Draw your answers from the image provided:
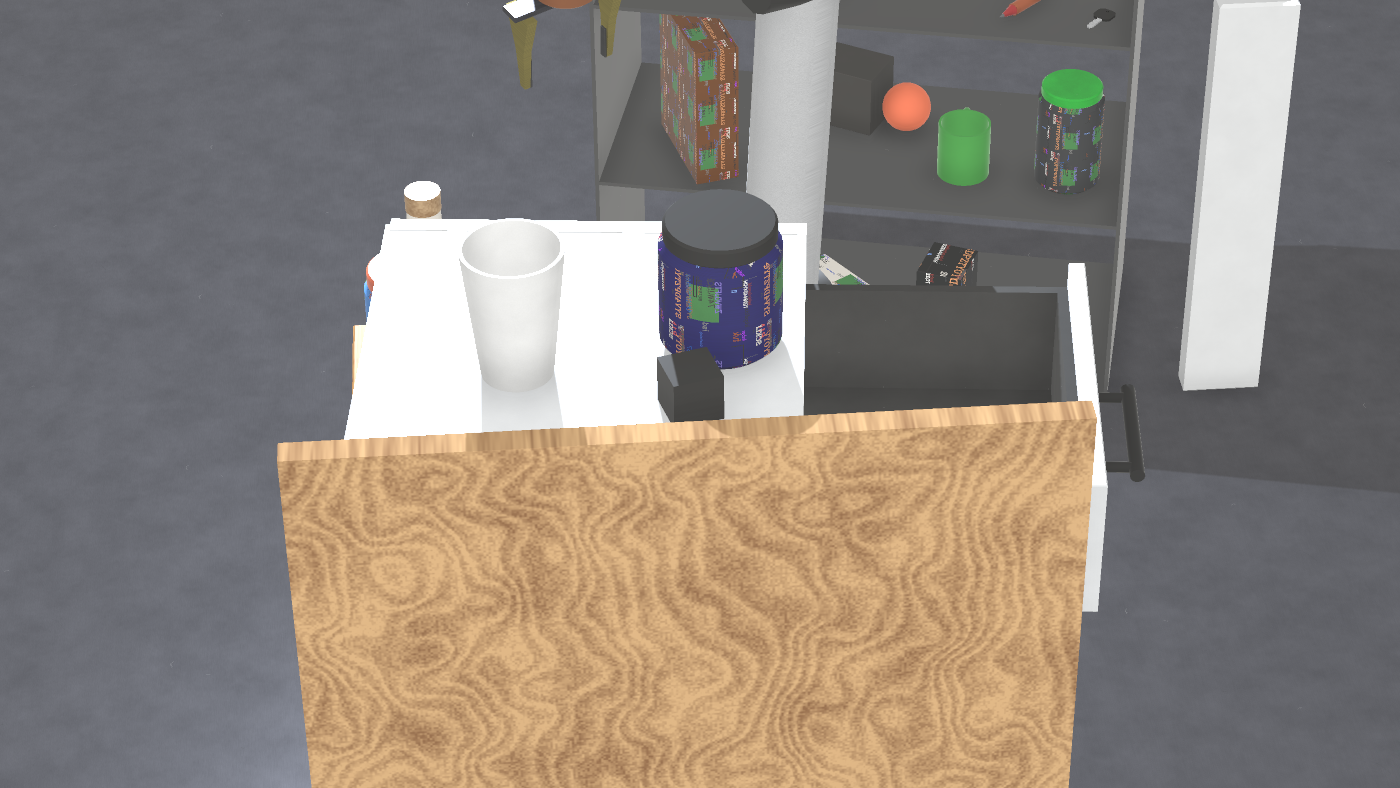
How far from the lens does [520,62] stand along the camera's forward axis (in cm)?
325.3

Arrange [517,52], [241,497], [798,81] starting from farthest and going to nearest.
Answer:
[241,497], [517,52], [798,81]

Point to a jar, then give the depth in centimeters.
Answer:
(721,277), 233.4 centimeters

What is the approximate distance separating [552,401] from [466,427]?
0.215ft

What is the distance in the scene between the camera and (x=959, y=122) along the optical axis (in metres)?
4.551

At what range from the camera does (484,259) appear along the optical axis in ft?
7.744

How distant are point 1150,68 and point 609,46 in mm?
2163

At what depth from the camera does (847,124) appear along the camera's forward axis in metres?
4.642

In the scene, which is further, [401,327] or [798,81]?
[798,81]

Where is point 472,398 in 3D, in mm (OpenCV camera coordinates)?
(-160, 3, 2363)

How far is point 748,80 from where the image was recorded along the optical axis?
4.755m

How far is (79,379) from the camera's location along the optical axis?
466.9 centimetres

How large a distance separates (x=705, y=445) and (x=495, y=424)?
0.614 ft

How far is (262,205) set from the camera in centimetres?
501.5

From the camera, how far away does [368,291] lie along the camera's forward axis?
9.852 feet

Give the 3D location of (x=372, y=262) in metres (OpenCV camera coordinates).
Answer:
(-0.293, -0.118, 3.009)

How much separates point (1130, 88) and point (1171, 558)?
60.7 centimetres

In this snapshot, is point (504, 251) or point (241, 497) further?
point (241, 497)
